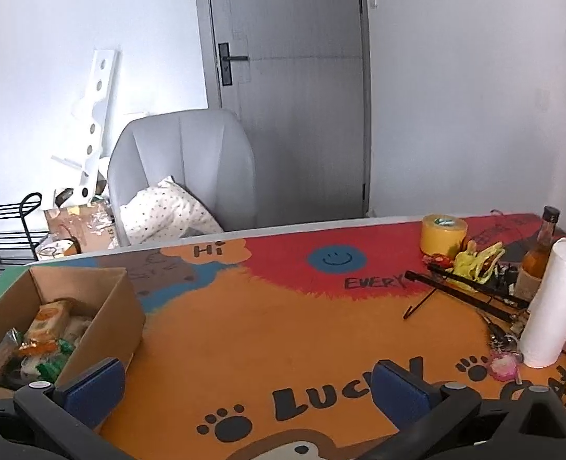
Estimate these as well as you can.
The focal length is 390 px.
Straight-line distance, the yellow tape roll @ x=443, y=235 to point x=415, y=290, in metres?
about 0.121 m
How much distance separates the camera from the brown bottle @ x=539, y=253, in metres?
about 0.456 m
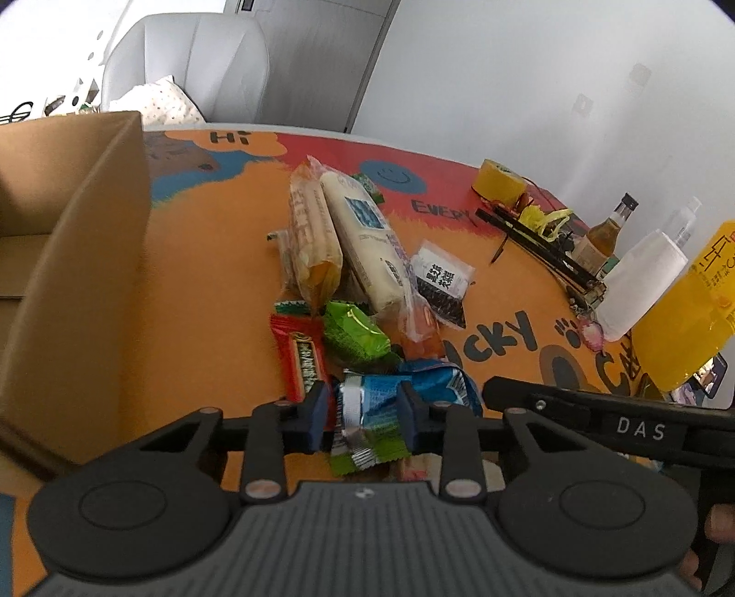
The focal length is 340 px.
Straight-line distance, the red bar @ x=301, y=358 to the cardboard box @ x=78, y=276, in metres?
about 0.119 m
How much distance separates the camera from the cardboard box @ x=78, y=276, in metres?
about 0.097 m
